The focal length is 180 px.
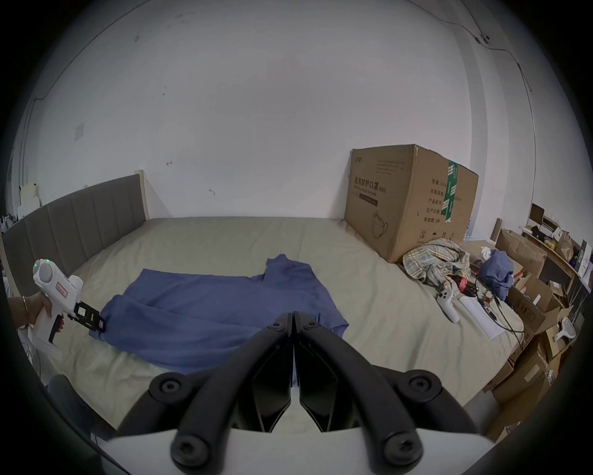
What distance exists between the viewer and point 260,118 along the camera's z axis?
0.898m

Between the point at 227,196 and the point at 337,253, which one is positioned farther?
the point at 227,196

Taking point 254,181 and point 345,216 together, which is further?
point 345,216

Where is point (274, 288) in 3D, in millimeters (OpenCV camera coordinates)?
(-65, 147, 489)

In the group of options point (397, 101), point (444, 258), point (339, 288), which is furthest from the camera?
point (397, 101)

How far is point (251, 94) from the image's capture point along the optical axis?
0.820 meters

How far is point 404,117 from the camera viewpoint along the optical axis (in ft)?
3.037

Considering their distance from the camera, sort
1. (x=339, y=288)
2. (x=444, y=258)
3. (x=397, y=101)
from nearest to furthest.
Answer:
(x=339, y=288) < (x=444, y=258) < (x=397, y=101)

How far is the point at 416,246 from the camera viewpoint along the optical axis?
649 mm

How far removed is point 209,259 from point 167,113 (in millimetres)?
1088

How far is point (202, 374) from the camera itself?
49mm

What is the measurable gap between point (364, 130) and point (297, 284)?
3.497 ft

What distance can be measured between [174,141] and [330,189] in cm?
111.5

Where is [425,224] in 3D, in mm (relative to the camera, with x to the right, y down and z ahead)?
(541, -56, 610)

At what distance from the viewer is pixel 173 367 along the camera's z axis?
0.733 feet

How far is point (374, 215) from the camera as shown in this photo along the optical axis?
803 millimetres

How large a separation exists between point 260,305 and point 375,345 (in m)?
0.298

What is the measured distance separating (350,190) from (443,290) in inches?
32.27

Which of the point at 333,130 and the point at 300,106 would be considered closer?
the point at 300,106

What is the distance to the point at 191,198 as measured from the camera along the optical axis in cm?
104.3

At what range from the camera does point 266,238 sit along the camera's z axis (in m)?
0.807

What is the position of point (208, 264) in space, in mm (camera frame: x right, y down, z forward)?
(-313, 96, 571)

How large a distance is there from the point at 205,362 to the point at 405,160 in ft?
2.786
